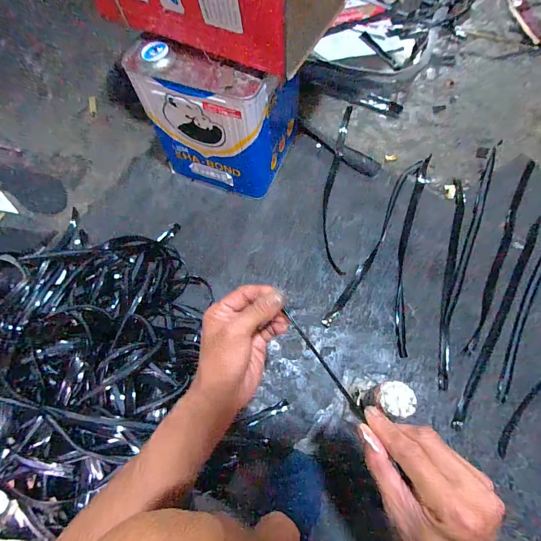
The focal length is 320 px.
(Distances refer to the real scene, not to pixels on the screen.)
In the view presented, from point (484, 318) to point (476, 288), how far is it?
0.058 m

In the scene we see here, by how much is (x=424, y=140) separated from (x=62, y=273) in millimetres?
848

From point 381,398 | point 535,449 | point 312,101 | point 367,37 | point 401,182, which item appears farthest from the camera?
point 367,37

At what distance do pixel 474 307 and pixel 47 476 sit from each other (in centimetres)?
75.3

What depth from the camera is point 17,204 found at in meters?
0.710

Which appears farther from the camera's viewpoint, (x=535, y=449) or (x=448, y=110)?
(x=448, y=110)

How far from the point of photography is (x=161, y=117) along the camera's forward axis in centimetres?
57.8

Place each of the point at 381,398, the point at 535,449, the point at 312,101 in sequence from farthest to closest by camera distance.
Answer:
the point at 312,101
the point at 535,449
the point at 381,398

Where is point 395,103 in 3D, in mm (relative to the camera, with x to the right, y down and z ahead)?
(316, -422, 816)

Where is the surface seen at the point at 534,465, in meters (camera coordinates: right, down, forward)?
(0.428, 0.316, 0.524)

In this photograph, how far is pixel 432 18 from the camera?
912mm

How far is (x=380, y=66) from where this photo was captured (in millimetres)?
859

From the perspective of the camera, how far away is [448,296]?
24.62 inches

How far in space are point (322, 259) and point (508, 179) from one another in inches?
17.97

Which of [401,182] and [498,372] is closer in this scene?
[498,372]

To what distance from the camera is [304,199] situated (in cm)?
70.6

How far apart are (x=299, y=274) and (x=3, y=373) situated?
21.09 inches

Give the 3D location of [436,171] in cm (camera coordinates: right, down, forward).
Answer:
(38.0, -22.8, 74.0)

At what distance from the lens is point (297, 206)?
2.303 feet

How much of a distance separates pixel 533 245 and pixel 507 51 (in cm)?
60.4

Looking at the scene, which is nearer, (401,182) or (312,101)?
(401,182)

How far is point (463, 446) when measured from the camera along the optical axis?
53.4 cm

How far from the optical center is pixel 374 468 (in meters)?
0.261
